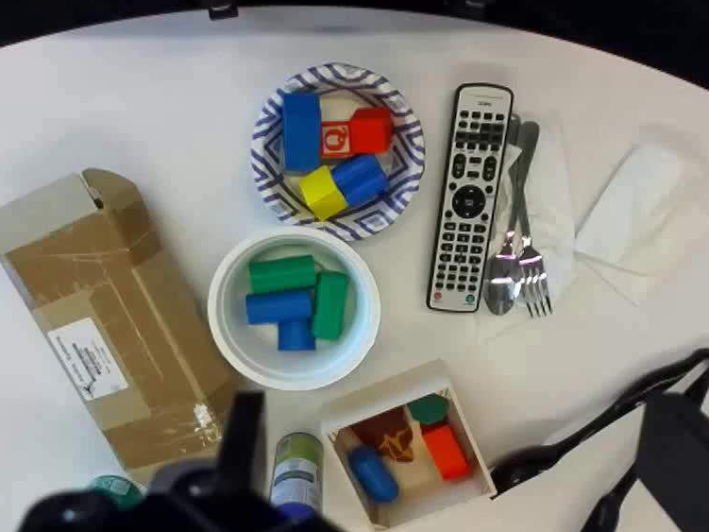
What would you say the width of the cardboard box is (inches)? Leave out the unit.
=> 5.4
how long is the cardboard box
(in inches) Leave out the unit.
=> 10.7
distance from the white bowl seen at column 276, row 363 to the cardboard box seen at column 115, row 317 (inches)? Leave out the unit.
=> 6.1
